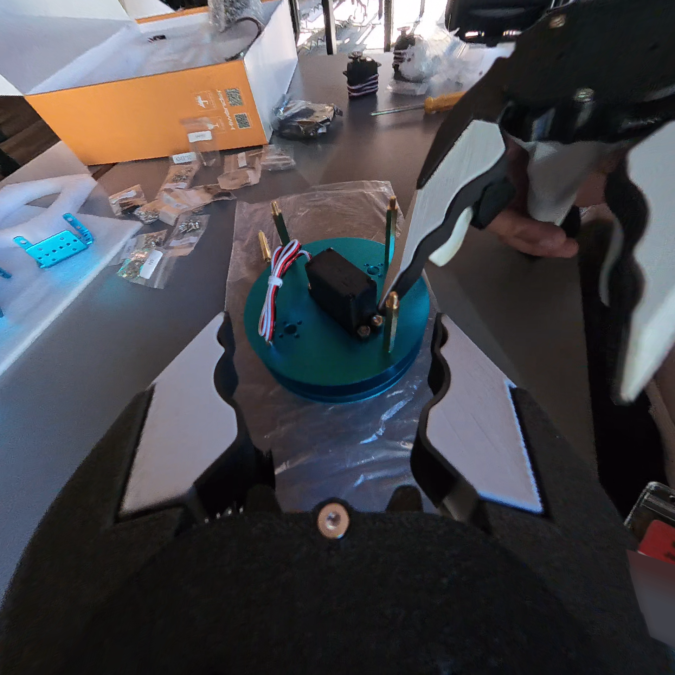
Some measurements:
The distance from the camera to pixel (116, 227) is 32.0 centimetres.
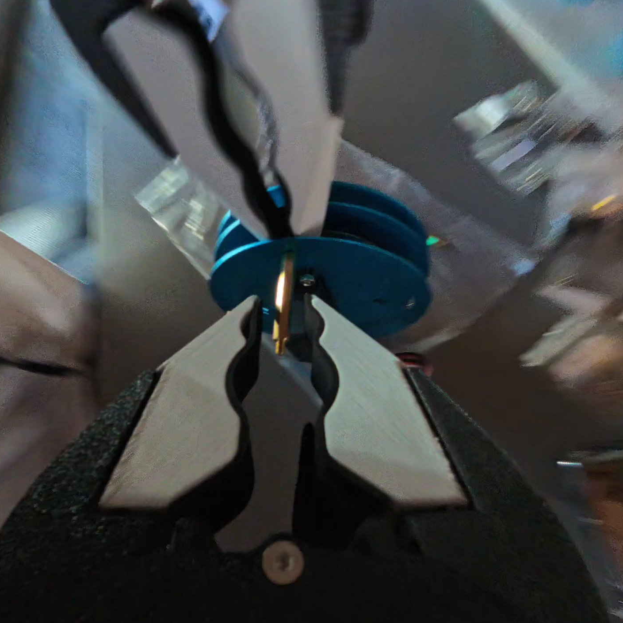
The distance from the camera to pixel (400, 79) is 35.6 centimetres.
